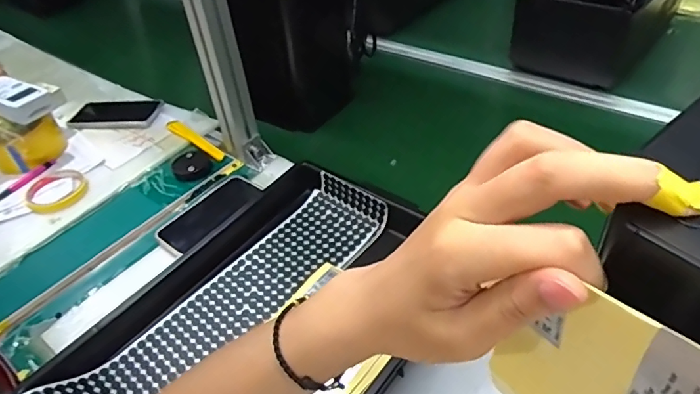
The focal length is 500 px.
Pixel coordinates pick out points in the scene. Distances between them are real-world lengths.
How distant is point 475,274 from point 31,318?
61.6 cm

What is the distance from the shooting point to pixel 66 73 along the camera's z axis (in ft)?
3.640

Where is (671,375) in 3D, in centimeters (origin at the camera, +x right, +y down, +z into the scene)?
(10.0, 5.5, 15.6)

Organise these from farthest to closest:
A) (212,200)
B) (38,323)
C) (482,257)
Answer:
(212,200) > (38,323) > (482,257)

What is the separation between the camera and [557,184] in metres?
0.163

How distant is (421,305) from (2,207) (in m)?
0.777

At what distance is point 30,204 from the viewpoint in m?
0.748

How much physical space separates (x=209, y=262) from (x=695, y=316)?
0.530 m

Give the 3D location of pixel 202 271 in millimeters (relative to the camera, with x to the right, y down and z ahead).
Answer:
(-178, 90, 607)

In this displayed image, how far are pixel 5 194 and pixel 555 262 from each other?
86.0 cm

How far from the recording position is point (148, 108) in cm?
92.5

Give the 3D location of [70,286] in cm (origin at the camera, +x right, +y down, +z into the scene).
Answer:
(-35.5, 11.4, 63.8)

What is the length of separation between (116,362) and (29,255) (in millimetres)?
260

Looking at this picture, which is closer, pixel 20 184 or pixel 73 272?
pixel 73 272

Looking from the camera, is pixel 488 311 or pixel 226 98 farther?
pixel 226 98

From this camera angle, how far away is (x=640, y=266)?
17.0 centimetres

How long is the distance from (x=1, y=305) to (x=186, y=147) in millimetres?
341

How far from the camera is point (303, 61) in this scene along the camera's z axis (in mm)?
822

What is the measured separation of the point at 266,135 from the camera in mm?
829

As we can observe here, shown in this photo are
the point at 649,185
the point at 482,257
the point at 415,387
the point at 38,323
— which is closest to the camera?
the point at 649,185

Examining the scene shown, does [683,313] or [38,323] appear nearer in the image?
[683,313]

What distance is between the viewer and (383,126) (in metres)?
0.793

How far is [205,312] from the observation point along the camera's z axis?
1.886 ft
